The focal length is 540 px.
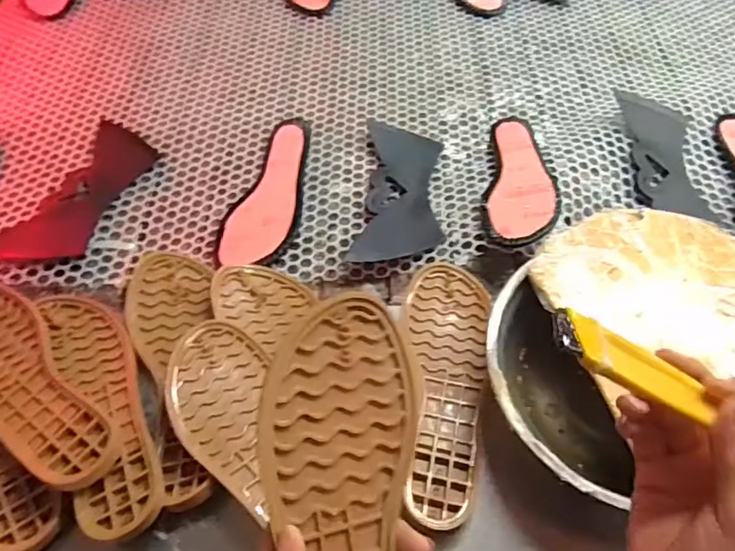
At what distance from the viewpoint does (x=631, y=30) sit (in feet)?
2.533

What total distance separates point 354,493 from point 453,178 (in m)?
0.421

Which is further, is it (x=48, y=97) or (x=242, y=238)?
(x=48, y=97)

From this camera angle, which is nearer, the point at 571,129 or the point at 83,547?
the point at 83,547

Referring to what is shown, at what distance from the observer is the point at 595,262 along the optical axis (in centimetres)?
43.4

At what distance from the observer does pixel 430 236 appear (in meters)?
0.562

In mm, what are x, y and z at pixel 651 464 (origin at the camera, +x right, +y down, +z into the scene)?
(152, 101, 279)

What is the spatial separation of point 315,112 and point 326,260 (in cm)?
23.4

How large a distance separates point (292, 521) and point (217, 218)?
0.414 m

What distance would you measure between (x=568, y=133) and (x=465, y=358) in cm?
34.5

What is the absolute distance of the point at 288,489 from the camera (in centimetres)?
27.4

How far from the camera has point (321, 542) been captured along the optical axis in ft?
0.895

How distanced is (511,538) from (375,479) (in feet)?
0.523

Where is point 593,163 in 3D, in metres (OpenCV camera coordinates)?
(0.257, -0.127, 0.600)

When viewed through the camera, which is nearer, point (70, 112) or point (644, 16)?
point (70, 112)

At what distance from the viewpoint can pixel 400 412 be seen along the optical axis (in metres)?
0.304

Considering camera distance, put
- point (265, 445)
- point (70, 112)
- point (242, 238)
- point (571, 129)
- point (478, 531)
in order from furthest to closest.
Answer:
point (70, 112) > point (571, 129) > point (242, 238) > point (478, 531) > point (265, 445)

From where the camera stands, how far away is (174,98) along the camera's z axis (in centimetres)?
71.8

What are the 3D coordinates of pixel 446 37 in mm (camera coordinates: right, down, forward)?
(116, -345, 781)

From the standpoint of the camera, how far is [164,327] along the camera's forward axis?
0.496 m

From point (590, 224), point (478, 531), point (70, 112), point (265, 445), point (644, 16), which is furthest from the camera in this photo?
point (644, 16)

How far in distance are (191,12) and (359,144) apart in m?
0.380

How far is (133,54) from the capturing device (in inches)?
30.72
